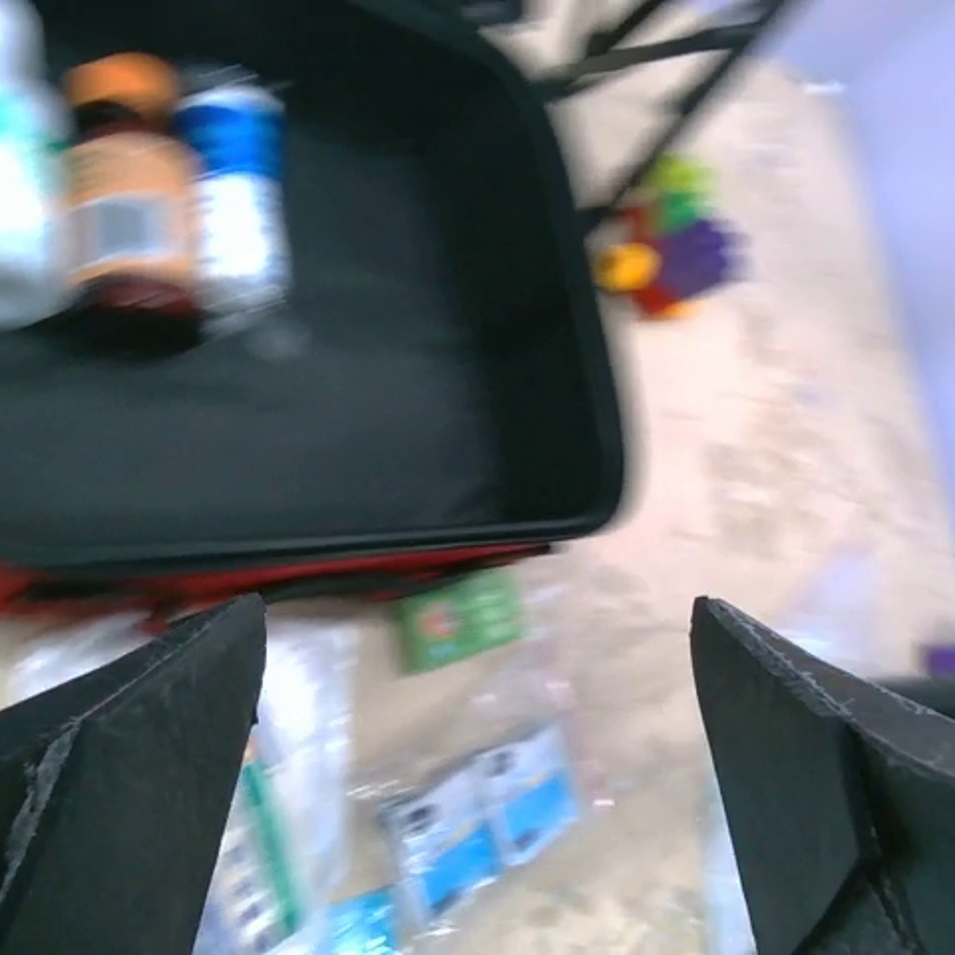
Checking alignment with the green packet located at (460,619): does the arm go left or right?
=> left
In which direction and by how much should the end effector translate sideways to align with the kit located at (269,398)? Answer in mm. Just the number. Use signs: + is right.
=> -90
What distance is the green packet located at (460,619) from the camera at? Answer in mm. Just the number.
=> 331
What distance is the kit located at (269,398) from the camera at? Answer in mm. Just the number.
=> 308
